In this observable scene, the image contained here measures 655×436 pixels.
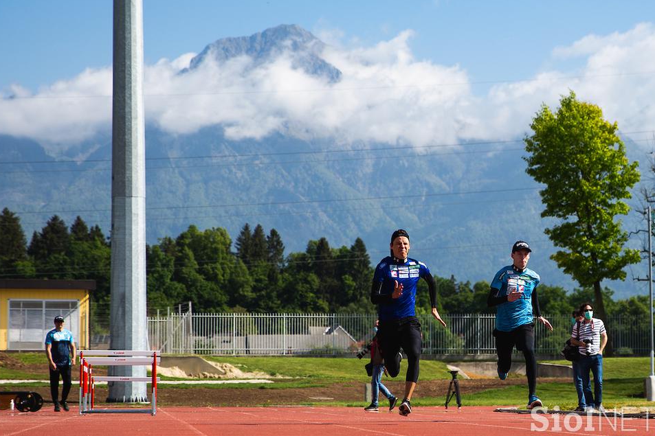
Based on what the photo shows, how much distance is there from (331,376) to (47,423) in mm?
25434

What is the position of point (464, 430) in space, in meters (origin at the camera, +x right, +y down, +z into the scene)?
(1.39, 2.16, 10.39)

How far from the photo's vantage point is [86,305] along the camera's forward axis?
172ft

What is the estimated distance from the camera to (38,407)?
18.2m

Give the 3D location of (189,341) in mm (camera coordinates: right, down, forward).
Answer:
(-6184, 5539, 45901)

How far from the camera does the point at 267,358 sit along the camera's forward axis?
44.4m

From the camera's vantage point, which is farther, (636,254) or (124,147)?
(636,254)

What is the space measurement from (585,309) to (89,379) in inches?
323

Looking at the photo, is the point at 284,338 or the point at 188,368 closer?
the point at 188,368

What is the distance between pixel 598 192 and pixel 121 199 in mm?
27489

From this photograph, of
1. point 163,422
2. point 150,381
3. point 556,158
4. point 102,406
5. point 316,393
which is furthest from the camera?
point 556,158

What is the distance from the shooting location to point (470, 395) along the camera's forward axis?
27.6 meters

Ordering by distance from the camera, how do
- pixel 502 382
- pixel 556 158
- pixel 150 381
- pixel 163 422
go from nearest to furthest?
pixel 163 422
pixel 150 381
pixel 502 382
pixel 556 158

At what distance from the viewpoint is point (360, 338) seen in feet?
172

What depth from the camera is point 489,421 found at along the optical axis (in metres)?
13.0

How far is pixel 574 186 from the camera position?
42.7 metres

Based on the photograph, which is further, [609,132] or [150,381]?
[609,132]

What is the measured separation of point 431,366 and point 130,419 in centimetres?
3021

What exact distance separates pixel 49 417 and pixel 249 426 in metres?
5.08

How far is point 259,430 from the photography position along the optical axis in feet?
32.9

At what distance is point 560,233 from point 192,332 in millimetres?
16791

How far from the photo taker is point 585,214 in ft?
142

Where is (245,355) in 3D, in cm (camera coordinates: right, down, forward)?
(-385, 641, 4783)
